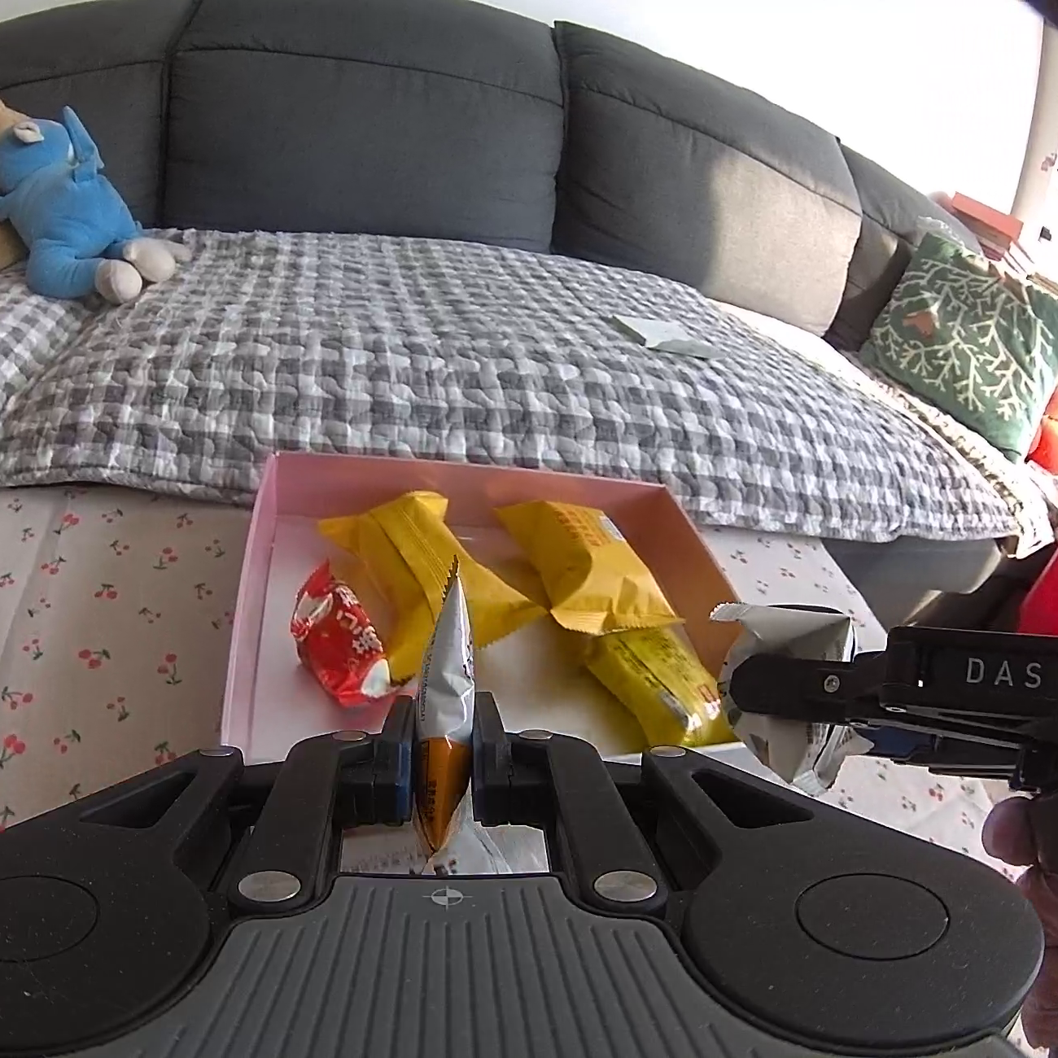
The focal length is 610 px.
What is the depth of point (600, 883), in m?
0.06
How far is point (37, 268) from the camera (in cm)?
46.3
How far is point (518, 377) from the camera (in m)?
0.41
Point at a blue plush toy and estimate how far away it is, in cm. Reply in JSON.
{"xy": [66, 220], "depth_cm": 47.0}
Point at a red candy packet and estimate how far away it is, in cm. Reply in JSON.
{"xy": [338, 648], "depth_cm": 26.0}
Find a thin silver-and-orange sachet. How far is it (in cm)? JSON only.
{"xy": [446, 709], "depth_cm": 12.1}
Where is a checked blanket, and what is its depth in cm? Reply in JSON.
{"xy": [408, 359], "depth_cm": 41.1}
